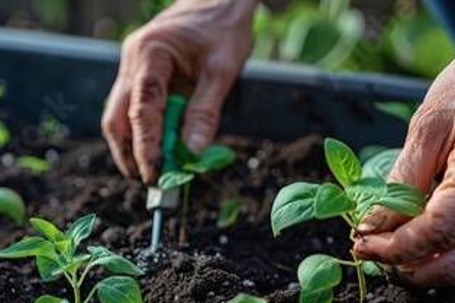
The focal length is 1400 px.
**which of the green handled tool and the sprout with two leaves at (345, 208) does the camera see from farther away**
green handled tool

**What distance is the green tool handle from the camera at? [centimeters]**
95.9

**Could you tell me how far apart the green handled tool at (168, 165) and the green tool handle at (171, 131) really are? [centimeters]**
3.5

